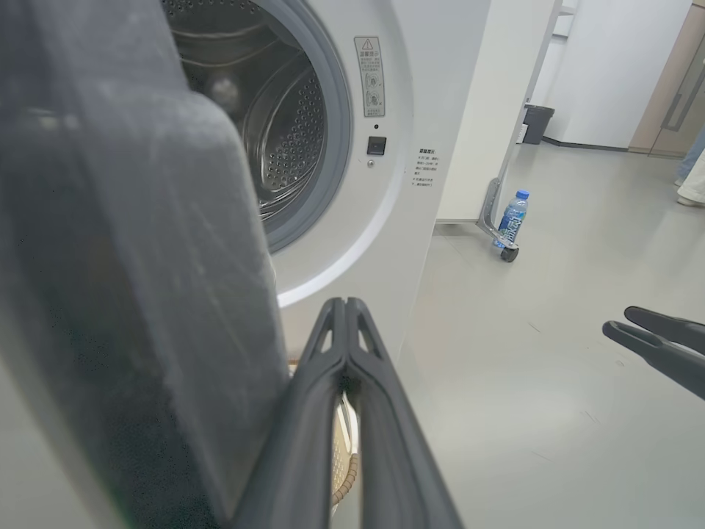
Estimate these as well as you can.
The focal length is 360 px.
> Which one's further back, the spot at pixel (x=595, y=218) or the spot at pixel (x=673, y=150)?
That's the spot at pixel (x=673, y=150).
> Need depth of the spot at pixel (x=461, y=489) from the camera.
It's about 0.56 m away.
> I need the actual distance from the spot at pixel (x=595, y=218) to the spot at pixel (x=460, y=396), not the on-screen one.
That's roughly 1.38 m.
> Estimate how far the spot at pixel (x=1, y=412) lies from the spot at pixel (x=461, y=489) in the physical scene.
~0.75 m
> How far does the spot at pixel (x=449, y=247) sit from the spot at pixel (x=559, y=217)?
It comes to 0.69 m.
> Distance of the spot at pixel (x=460, y=396) from the lens?
About 0.71 m.
> Depth to the spot at pixel (x=1, y=412), please.
I'd say 0.56 m.
